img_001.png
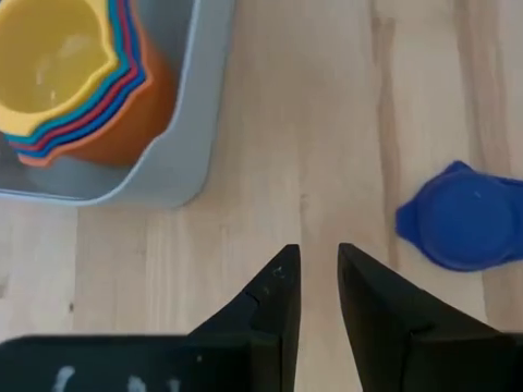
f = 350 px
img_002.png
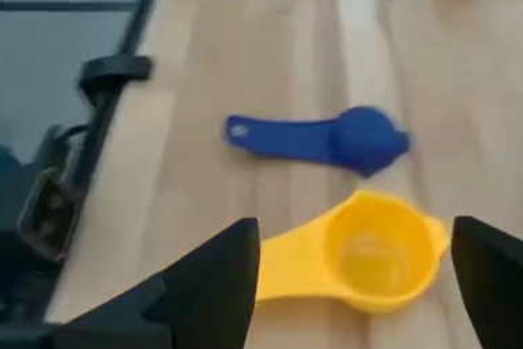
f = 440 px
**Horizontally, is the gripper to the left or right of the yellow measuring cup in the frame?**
left

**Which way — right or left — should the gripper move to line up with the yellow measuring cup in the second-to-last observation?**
left

